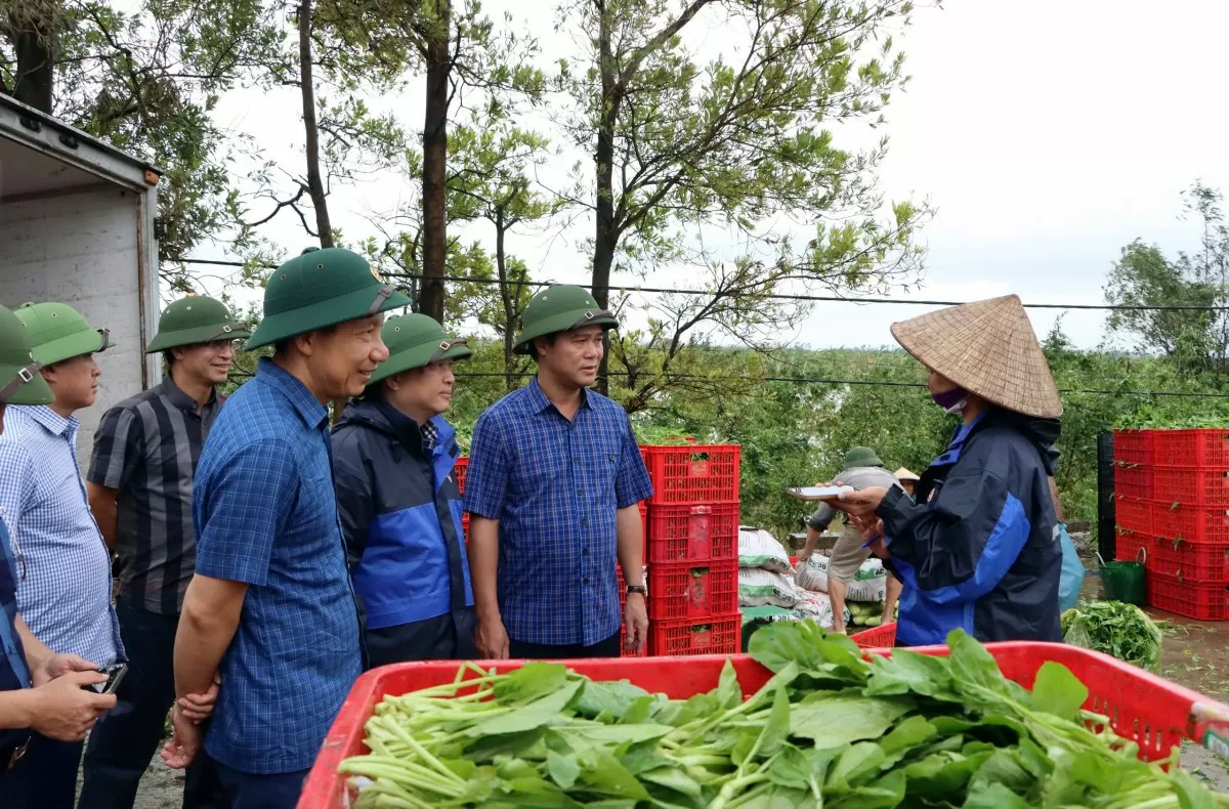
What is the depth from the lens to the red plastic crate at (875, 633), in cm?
495.1
